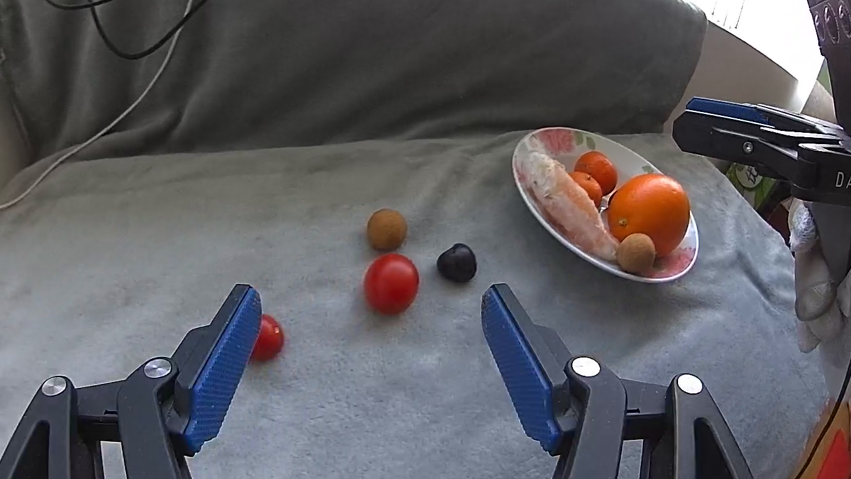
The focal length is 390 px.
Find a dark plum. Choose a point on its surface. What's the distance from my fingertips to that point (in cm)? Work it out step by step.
Where the fingertips would meet: pixel (371, 289), depth ~ 13.1 cm
Dark plum: pixel (456, 263), depth ~ 22.6 cm
Forward = object depth - fingertip depth = 22.6 - 13.1 = 9.5 cm
Right of the fingertips ~ 5.1 cm
Down from the fingertips ~ 1.0 cm
Total distance = sqrt(forward**2 + right**2 + down**2) = sqrt(9.5**2 + 5.1**2 + 1.0**2) = 10.8 cm
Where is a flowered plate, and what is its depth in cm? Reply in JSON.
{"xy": [675, 268], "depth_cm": 21.2}
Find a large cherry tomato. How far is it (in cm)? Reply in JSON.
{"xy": [390, 284], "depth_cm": 20.1}
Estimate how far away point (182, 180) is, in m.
0.270
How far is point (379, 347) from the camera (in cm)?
19.4
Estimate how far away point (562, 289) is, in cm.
22.9
